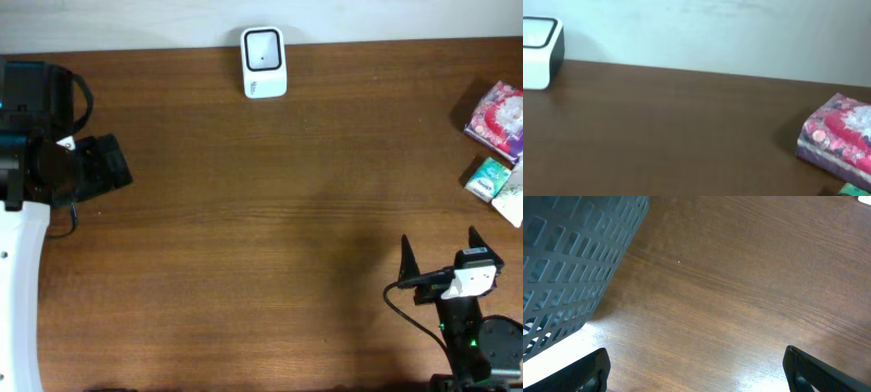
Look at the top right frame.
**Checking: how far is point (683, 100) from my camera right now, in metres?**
0.533

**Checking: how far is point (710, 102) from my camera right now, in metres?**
0.533

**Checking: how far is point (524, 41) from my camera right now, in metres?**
0.502

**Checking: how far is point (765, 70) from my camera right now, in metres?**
0.646

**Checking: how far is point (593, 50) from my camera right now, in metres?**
0.618

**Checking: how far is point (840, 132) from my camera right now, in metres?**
0.390

